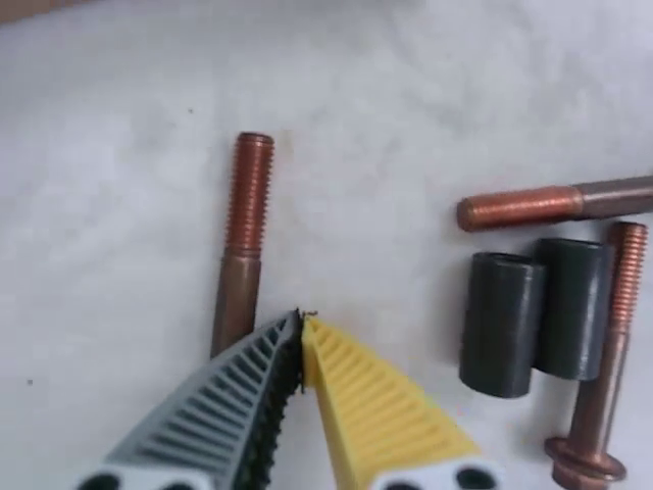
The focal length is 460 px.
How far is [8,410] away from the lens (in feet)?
0.438

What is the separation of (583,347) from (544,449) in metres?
0.043

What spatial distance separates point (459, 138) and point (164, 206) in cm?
8.5

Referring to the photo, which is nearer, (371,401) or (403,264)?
(371,401)

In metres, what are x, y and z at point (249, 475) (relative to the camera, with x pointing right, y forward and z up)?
(-0.014, 0.082, -0.040)

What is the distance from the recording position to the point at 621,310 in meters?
0.136

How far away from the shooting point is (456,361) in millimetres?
145

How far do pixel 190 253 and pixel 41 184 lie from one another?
0.139 feet

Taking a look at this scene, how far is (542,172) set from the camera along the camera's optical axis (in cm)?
13.6

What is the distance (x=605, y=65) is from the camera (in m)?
0.131

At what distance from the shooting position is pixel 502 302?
12.8 cm

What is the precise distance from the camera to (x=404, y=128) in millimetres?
130

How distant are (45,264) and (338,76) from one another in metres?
0.095

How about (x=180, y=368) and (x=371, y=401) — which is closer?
(x=371, y=401)

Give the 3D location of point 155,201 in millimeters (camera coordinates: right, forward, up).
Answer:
(-47, 126, 12)

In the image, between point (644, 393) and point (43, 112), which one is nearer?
point (43, 112)

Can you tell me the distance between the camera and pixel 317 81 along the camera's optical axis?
0.125 meters

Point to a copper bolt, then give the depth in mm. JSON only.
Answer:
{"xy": [246, 230], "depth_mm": 127}
